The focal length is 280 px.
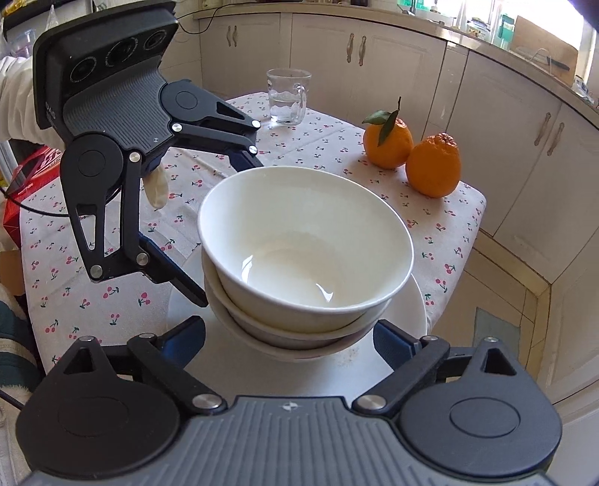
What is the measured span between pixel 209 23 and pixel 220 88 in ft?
1.687

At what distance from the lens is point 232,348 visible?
0.202 metres

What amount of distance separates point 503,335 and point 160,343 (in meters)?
1.144

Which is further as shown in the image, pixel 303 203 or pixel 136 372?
pixel 303 203

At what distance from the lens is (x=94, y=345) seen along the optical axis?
7.0 centimetres

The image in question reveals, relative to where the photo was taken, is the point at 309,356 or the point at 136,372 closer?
the point at 136,372

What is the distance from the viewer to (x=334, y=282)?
15.0 centimetres

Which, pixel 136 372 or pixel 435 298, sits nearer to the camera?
pixel 136 372

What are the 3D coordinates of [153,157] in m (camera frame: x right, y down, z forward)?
(-0.092, -0.067, 0.165)

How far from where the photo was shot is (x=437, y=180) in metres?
0.332

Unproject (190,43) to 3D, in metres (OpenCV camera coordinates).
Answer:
(-0.691, -1.492, 1.432)

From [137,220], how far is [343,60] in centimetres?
126.7

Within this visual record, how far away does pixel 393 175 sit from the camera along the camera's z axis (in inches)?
15.49

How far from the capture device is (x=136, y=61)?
0.136 m

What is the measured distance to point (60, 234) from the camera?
279mm

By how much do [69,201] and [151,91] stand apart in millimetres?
101

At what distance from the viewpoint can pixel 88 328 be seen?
20.5 cm
